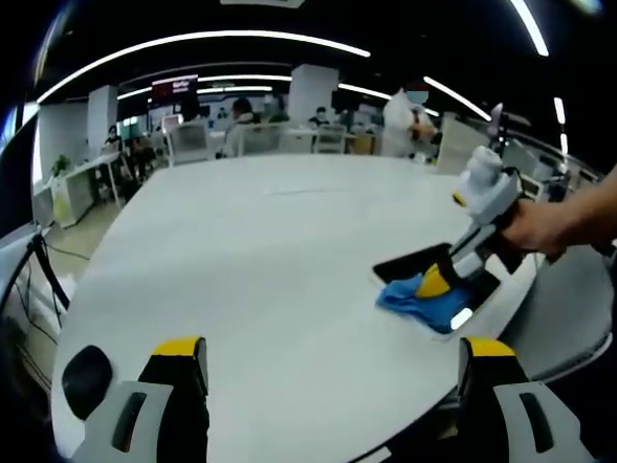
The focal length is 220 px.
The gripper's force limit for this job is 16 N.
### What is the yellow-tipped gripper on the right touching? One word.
Cloth

### Let me know whether the round white table at pixel <263, 257> is farther from the camera than 30 inches. Write 1 for yes and 0 for no.
0

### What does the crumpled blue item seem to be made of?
Soft fabric

### I'd like the distance from the camera to the crumpled blue cleaning cloth at pixel <418, 303>. Reply in plain English.
The camera sees the crumpled blue cleaning cloth at pixel <418, 303> at a depth of 9.7 inches.

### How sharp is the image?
The image is somewhat blurry and lacks fine detail.

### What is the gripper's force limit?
The gripper's force limit is 16 N.

### For the log: distance between the round white table at pixel <263, 257> and the crumpled blue cleaning cloth at pixel <418, 303>? Reply in plain English.
A straight line from the round white table at pixel <263, 257> to the crumpled blue cleaning cloth at pixel <418, 303> would be 9.6 inches long.

